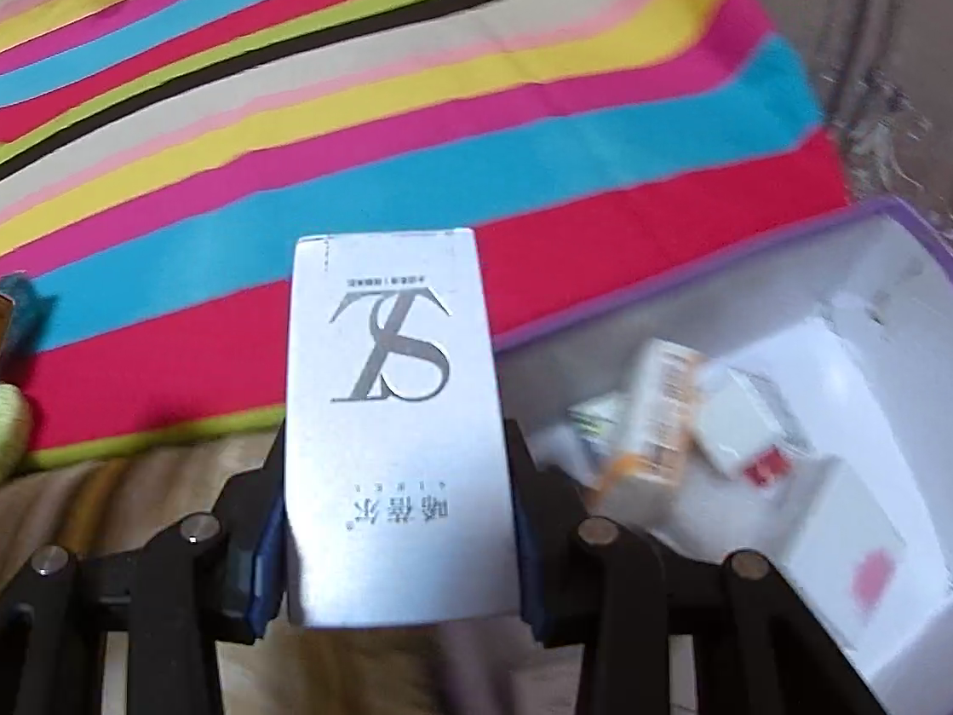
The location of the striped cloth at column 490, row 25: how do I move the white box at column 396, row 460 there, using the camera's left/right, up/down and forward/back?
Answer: right 0.069 m, up 0.232 m and forward 0.266 m
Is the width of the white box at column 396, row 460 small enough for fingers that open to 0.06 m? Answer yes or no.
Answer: yes
